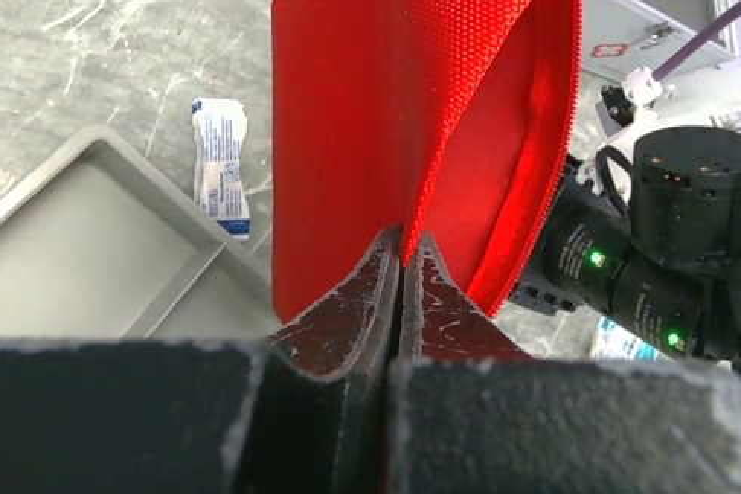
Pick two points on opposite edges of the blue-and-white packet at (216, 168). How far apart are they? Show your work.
Real size ≈ 2.4 cm
Endpoints: (195, 169), (239, 168)
Apparent size = √((239 - 195)² + (169 - 168)²) = 44 px
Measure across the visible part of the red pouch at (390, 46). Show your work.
Real size ≈ 9.0 cm
Endpoints: (272, 17), (576, 93)
Apparent size = √((576 - 272)² + (93 - 17)²) = 313 px
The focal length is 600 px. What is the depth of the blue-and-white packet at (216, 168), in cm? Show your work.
Distance = focal length · real size / apparent size = 600 · 2.4 / 44 = 32.7 cm
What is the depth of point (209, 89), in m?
0.36
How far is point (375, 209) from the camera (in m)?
0.15
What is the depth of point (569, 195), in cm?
36.5
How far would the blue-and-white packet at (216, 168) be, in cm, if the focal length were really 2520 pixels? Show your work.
Distance = focal length · real size / apparent size = 2520 · 2.4 / 44 = 137.5 cm
